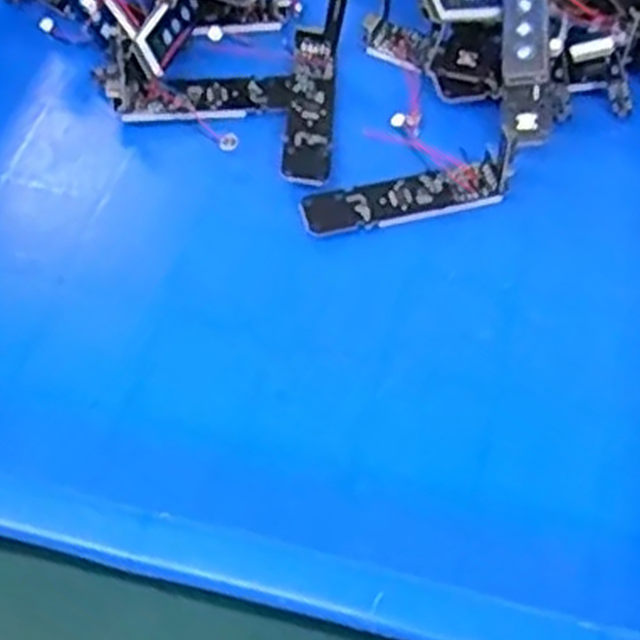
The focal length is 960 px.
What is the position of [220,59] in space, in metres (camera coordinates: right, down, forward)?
(-0.041, -0.109, 0.408)

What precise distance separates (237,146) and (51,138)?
78 millimetres

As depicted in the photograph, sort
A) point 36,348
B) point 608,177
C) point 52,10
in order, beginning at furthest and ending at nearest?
point 52,10 → point 608,177 → point 36,348

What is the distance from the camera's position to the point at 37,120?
1.323ft

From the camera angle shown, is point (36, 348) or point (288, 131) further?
point (288, 131)

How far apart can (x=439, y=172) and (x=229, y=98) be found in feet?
0.307

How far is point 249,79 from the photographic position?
0.405 m

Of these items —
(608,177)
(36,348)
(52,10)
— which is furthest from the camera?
(52,10)

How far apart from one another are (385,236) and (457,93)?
7.6 centimetres

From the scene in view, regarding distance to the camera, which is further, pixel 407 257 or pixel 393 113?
pixel 393 113

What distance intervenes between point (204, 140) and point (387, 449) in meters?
0.150

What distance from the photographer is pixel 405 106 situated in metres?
0.399

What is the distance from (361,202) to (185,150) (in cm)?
7.5

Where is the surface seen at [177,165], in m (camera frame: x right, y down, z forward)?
(-0.056, -0.061, 0.385)

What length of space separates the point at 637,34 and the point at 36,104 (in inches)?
9.80

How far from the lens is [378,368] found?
1.100ft

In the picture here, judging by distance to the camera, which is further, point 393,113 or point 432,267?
point 393,113

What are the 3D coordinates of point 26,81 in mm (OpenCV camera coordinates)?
(-125, -101, 415)

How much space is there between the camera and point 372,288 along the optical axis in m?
0.353

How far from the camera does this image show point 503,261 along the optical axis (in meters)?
0.359

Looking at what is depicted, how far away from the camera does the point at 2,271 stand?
0.361 meters

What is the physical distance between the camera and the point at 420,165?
0.382 m

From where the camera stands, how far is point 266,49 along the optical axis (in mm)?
414
